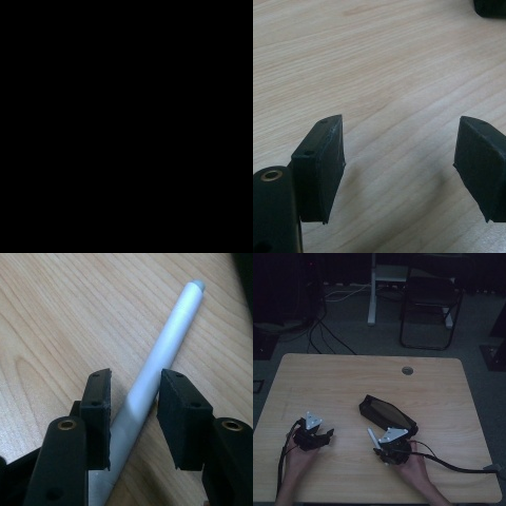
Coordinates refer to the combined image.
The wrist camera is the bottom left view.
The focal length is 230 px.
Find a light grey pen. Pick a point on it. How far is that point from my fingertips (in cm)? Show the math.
Where the fingertips would meet: at (130, 397), depth ~ 11.2 cm
Light grey pen: at (169, 336), depth ~ 11.0 cm
Ahead = object depth - fingertip depth = 11.0 - 11.2 = -0.2 cm
Right of the fingertips ~ 1.9 cm
Down from the fingertips ~ -2.9 cm
Straight-line distance = sqrt(ahead**2 + right**2 + down**2) = sqrt((-0.2)**2 + 1.9**2 + (-2.9)**2) = 3.5 cm
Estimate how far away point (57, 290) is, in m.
0.143
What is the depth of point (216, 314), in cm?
13.5
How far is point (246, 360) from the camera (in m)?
0.122
